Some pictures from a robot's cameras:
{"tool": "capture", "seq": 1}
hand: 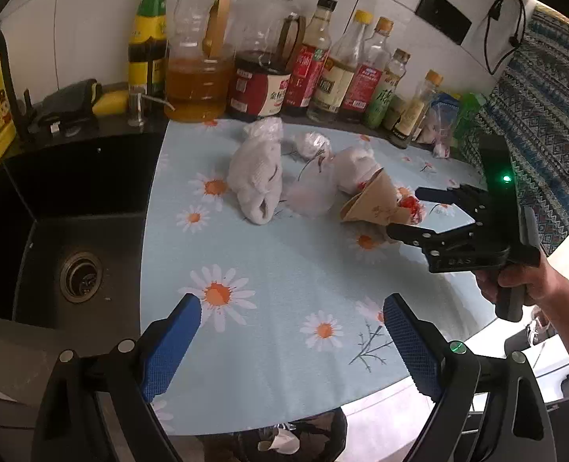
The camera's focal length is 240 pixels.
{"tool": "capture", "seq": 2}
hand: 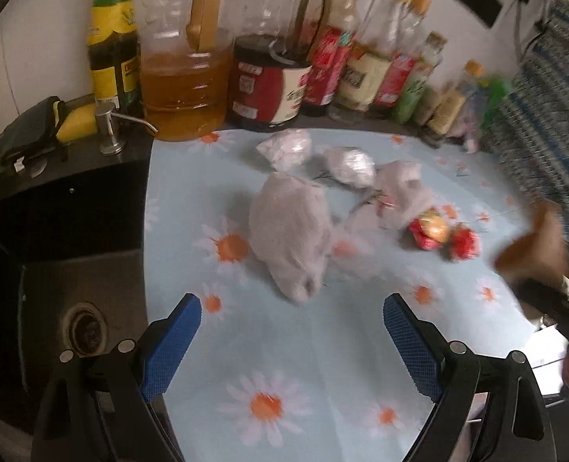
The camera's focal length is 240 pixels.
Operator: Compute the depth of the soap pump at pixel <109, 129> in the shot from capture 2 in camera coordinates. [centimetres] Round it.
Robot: I'd say 21 centimeters.
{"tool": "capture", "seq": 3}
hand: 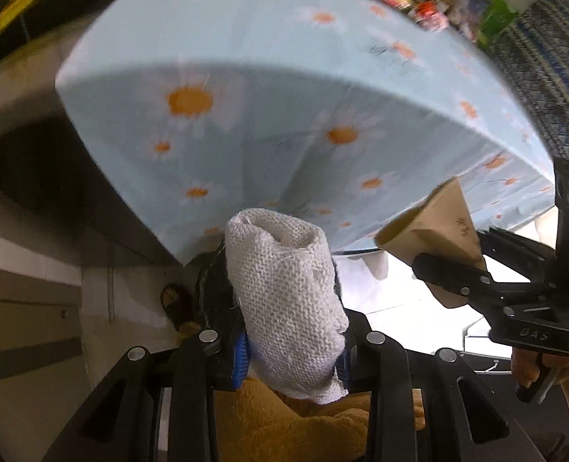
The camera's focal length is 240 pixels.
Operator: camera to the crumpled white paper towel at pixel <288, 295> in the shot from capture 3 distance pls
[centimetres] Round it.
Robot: It's 8 centimeters away.
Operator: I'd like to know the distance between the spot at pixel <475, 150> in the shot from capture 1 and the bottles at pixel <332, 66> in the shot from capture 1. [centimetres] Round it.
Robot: I'd say 61 centimeters.
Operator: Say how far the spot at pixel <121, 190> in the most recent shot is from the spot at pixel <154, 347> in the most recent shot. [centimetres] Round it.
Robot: About 81 centimeters, straight-line.
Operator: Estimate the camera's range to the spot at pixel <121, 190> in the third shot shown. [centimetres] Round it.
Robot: About 18 centimeters.
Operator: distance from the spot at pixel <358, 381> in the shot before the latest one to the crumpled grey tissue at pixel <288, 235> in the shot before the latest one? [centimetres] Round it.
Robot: About 13 centimeters.
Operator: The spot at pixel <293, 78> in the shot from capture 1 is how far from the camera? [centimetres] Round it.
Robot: 37 centimeters, roughly.
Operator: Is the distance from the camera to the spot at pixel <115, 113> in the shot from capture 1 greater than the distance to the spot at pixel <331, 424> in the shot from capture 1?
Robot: No.
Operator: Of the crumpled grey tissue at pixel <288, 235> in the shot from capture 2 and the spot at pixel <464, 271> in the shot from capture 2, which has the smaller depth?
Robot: Pretty sure it's the crumpled grey tissue at pixel <288, 235> in the shot from capture 2.
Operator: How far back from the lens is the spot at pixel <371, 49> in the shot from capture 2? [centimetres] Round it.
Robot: The depth is 24 centimeters.
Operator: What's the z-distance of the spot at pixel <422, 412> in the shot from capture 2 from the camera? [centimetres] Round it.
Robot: That's 15 centimeters.
